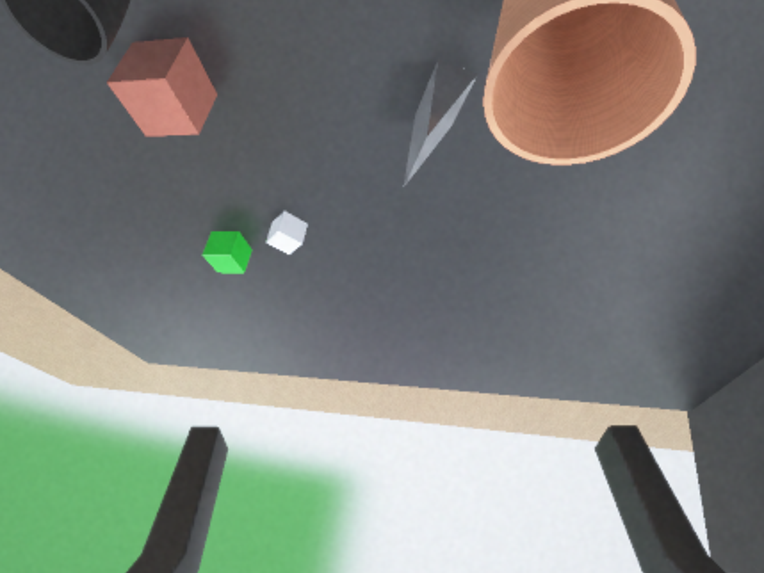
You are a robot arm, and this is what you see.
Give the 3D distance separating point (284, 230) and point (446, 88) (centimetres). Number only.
19.7

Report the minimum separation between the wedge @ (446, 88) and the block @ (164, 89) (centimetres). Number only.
13.6

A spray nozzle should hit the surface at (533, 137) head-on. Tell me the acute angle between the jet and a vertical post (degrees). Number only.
84

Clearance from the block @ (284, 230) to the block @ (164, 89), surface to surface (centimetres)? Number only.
11.8

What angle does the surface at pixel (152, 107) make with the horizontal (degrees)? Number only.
0

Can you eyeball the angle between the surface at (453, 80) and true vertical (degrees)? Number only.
0

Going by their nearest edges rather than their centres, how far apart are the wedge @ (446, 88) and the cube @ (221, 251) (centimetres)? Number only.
22.4

